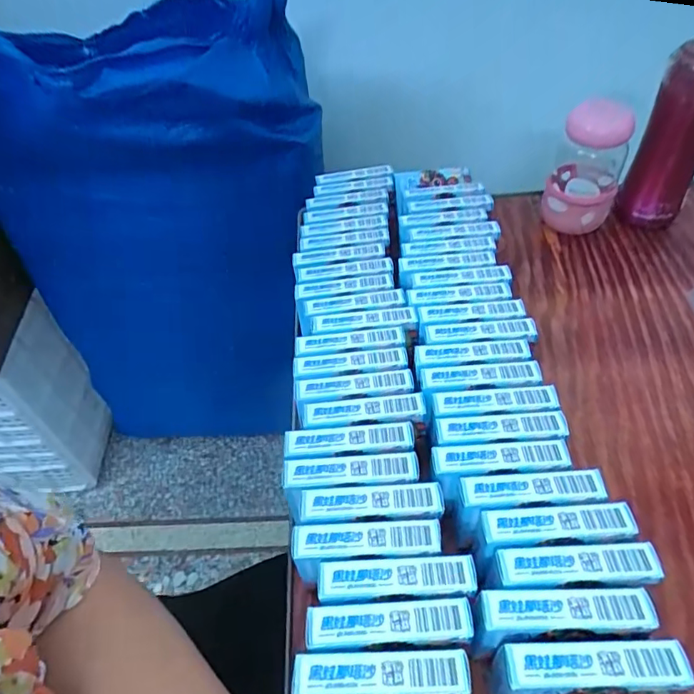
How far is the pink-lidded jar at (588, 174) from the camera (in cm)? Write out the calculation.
Edges: (608, 98), (566, 234)
Physical size ≈ 15.7 cm
Size in the image = √((608 - 566)² + (234 - 98)²) = 142 px
Focal length ≈ 520 px
Distance from the camera = focal length · physical size / size in the image = 520 · 15.7 / 142 = 57.5 cm
